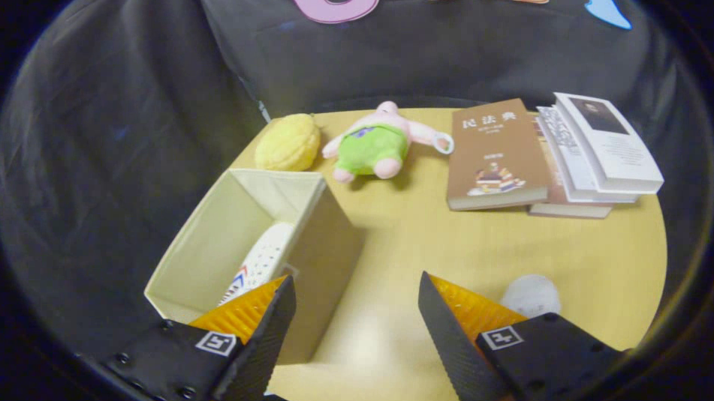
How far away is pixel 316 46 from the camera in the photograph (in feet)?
1.989

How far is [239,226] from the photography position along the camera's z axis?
1.289 ft

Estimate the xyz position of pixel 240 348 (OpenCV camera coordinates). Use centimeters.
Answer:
(-4.4, 6.5, 6.9)

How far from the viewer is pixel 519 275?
0.284 meters

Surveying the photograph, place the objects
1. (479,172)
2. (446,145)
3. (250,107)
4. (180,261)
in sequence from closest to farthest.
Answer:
(180,261)
(479,172)
(446,145)
(250,107)

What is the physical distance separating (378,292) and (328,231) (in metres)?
0.136

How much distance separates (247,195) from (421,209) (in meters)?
0.302

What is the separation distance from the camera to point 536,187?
0.282 m

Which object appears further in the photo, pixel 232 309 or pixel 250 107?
pixel 250 107

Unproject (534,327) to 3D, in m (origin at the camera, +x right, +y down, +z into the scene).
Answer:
(0.069, 0.059, 0.064)

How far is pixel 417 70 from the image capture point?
597 millimetres

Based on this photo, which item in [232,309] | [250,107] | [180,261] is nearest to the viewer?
[232,309]

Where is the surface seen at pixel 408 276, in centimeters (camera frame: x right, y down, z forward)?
(7.6, 12.9, 34.4)

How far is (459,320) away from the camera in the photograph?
89 millimetres

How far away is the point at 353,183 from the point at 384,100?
0.408 metres

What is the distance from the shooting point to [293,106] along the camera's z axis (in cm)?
84.7

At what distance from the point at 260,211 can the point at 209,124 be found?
57.6cm

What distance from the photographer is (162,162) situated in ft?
1.997

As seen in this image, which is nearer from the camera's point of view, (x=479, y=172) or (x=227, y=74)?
(x=479, y=172)

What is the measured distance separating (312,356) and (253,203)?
313mm

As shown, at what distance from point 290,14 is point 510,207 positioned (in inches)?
32.19

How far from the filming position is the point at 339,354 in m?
0.292

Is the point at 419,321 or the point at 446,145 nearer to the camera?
the point at 419,321
